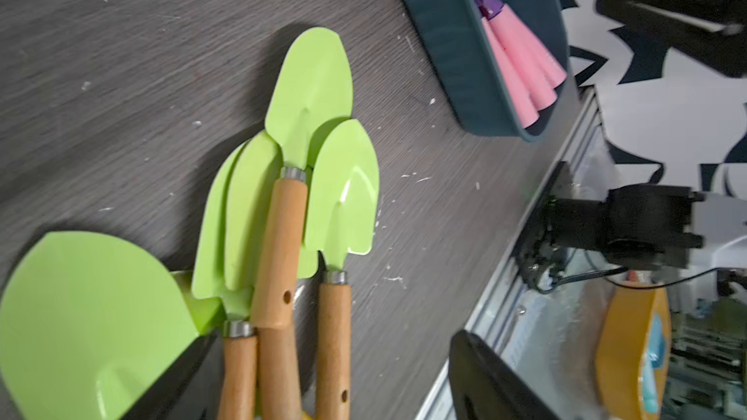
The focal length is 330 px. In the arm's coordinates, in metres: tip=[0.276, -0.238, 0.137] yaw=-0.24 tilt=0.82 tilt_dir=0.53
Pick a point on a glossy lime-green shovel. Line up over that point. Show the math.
Glossy lime-green shovel: pixel (346, 181)
Where the gripper would land: (210, 278)
Gap right in the image ≈ 0.102 m
Gap up in the image ≈ 0.050 m
Image right, in the arm's axes = (cos(yaw), sin(yaw)) = (cos(-0.24), sin(-0.24)) = (0.971, -0.238)
Image up, in the arm's axes = (-sin(yaw), cos(yaw)) = (0.238, 0.971)
Move = gap right × image right + gap up × image up = 0.102 × (0.971, -0.238) + 0.050 × (0.238, 0.971) = (0.111, 0.024) m
New position = tip + move = (0.276, -0.238) + (0.111, 0.024) = (0.387, -0.214) m
Length of the move = √(0.111² + 0.024²) = 0.114 m
Already lined up (within 0.02 m)? 0.114 ≥ 0.02, so no
